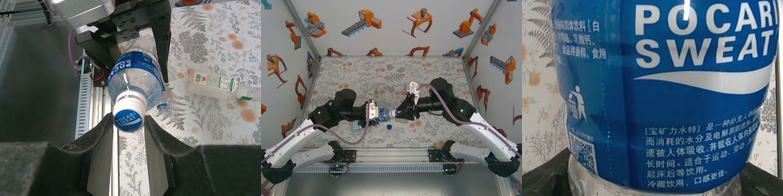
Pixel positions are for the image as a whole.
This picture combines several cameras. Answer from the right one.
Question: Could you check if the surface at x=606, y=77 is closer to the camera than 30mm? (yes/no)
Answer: No.

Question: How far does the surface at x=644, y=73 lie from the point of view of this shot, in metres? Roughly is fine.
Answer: Roughly 0.07m.

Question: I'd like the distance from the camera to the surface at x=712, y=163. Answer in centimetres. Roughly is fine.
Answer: Roughly 7cm.

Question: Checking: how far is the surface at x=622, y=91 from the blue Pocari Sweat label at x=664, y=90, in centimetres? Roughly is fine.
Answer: Roughly 1cm.

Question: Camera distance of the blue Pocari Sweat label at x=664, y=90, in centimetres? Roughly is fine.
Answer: Roughly 7cm.

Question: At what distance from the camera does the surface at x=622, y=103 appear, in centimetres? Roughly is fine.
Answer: Roughly 7cm.

